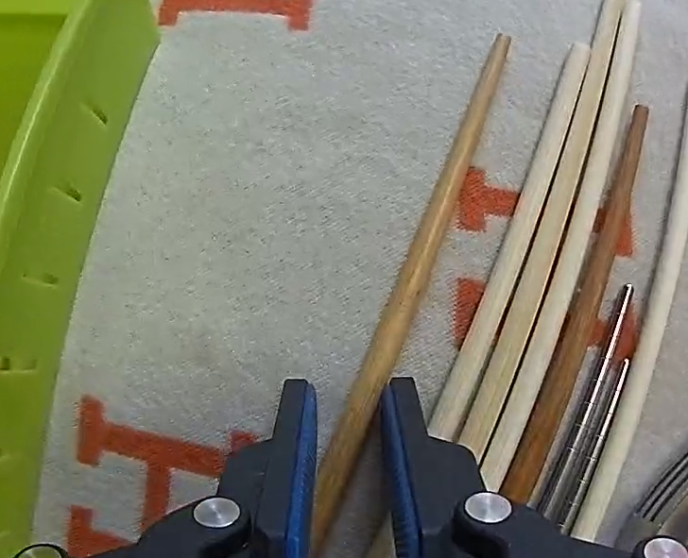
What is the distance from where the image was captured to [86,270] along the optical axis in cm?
13.6

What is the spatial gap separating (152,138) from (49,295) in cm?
4.9

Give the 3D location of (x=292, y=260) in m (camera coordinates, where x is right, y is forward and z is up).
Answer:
(-0.012, 0.135, 0.004)

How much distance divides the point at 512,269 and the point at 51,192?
10.5 cm

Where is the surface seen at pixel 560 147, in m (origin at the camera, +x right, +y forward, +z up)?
(0.055, 0.137, 0.033)

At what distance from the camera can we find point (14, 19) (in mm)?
146

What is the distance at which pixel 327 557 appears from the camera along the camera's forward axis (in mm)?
122

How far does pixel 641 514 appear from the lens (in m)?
0.118

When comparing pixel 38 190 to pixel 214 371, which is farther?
pixel 214 371

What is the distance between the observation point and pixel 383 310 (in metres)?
0.132

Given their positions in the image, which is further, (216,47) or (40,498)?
(216,47)

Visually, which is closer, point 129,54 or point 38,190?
point 38,190

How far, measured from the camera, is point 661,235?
13.3 cm

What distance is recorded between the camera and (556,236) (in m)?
0.133

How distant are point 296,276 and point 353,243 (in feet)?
0.051

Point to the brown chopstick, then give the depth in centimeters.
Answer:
(426, 235), 13.4 centimeters

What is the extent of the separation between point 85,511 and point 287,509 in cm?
7.4

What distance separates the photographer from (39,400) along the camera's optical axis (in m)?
0.122
